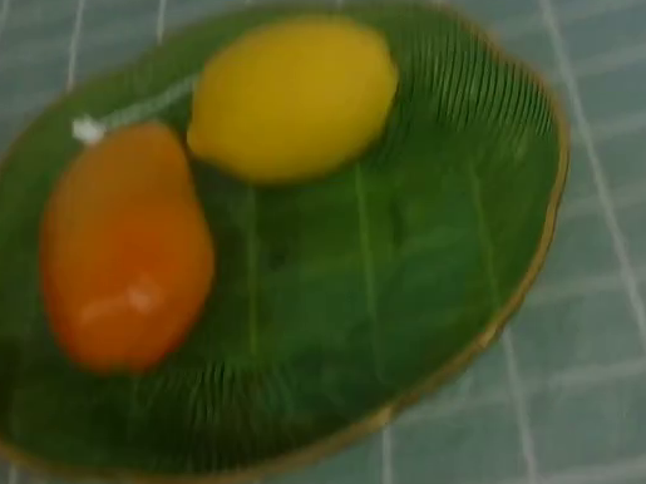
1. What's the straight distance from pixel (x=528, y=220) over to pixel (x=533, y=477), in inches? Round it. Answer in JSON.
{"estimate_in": 4}
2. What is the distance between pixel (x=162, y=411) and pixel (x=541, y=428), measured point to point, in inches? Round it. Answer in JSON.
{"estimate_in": 6}
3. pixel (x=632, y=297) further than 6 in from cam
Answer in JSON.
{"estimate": true}
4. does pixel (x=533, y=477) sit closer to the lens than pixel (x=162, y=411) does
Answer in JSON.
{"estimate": true}
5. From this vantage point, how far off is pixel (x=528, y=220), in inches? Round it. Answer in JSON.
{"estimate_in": 16}
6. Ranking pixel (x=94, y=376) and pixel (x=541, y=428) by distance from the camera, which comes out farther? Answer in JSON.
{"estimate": "pixel (x=94, y=376)"}
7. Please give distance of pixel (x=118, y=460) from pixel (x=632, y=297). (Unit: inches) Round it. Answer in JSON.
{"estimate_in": 7}
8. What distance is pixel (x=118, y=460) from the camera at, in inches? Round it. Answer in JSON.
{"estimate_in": 16}
